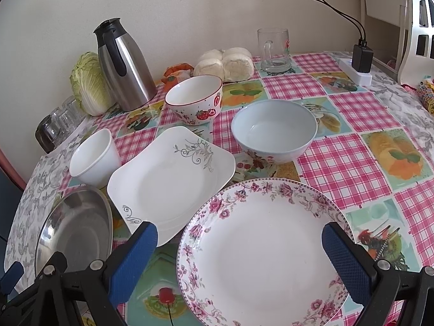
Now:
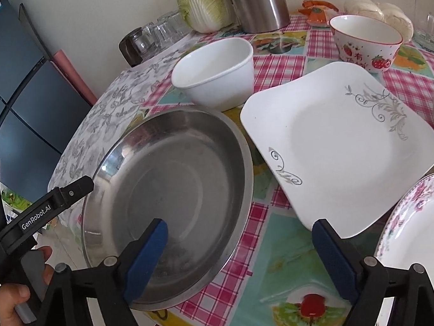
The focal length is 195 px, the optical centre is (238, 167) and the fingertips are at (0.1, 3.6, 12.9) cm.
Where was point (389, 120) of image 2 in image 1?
[203, 160]
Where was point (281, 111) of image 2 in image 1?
[132, 179]
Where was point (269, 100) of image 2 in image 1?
[123, 173]
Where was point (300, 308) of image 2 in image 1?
[159, 298]
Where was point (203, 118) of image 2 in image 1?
[91, 194]
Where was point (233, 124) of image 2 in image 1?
[104, 196]
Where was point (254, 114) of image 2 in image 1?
[114, 186]
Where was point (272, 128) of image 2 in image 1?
[126, 192]
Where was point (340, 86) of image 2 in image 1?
[170, 147]
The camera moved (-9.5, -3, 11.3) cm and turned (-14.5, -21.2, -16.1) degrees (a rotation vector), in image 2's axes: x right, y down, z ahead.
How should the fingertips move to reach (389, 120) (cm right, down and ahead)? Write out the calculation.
Match in image 1: (203, 160)
Lens distortion: too large to triangulate
Depth by eye ≈ 15.8 cm
Right of the camera ≈ 16.3 cm
Down from the camera ≈ -5.1 cm
Offset = (right, down, depth) − fingertips = (16.3, -5.1, 15.8) − (0.1, 3.6, 12.9) = (16.2, -8.7, 2.9) cm
Between the fingers? no
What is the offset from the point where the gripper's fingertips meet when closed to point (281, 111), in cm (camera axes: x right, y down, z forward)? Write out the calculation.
Match in image 1: (132, 179)
Lens distortion: too large to triangulate
Depth by eye ≈ 20.0 cm
Right of the camera ≈ 4.7 cm
Down from the camera ≈ -6.1 cm
Offset = (right, down, depth) − fingertips = (4.7, -6.1, 20.0) − (0.1, 3.6, 12.9) = (4.6, -9.7, 7.1) cm
Between the fingers? no
